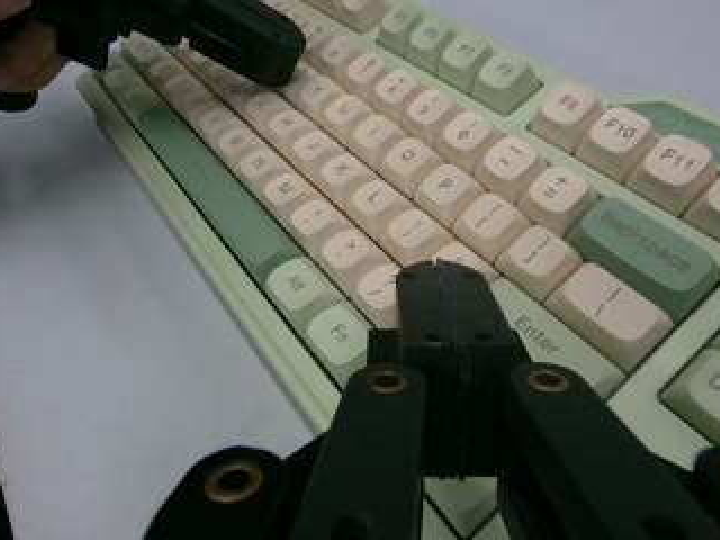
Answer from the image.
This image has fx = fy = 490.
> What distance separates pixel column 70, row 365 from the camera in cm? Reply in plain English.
Roughly 19.3 centimeters from the viewpoint.
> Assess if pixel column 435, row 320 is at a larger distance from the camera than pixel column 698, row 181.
nope
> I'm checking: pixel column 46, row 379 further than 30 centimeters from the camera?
nope
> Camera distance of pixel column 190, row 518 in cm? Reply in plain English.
The camera is 5.0 centimeters from pixel column 190, row 518.
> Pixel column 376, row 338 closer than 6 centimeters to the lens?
nope
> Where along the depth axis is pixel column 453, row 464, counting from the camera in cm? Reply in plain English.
Close to 7.4 centimeters.
